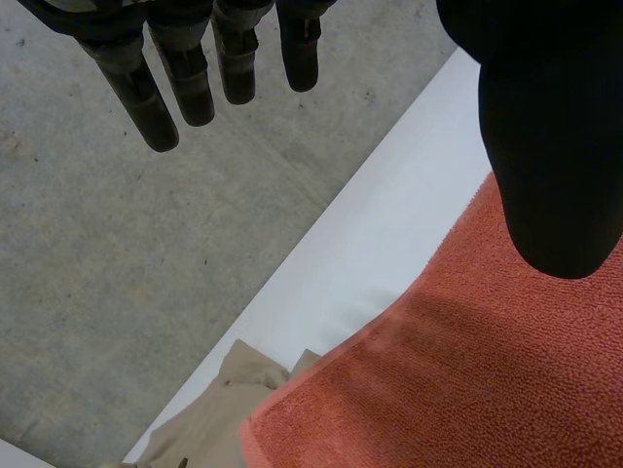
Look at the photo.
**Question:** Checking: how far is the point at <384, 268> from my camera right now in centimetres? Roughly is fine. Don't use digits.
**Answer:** Thirty-seven centimetres.

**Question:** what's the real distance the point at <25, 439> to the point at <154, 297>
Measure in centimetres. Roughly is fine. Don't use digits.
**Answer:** Twenty-six centimetres.

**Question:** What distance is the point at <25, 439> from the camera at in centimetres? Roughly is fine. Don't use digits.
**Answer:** Fifty-four centimetres.

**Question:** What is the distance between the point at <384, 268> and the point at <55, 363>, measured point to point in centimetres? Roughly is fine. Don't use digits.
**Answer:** Fifty centimetres.

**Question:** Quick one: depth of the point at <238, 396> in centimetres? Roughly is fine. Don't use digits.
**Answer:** Thirty-one centimetres.

